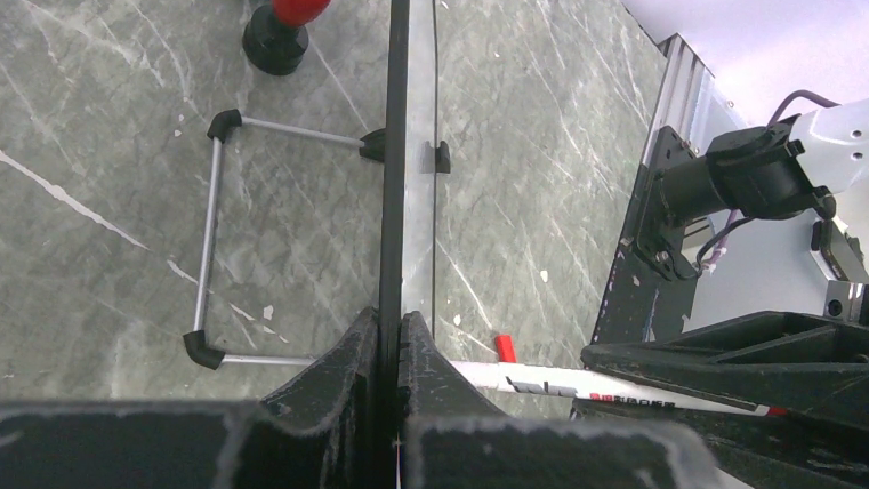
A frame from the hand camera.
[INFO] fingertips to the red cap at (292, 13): 22.8 cm
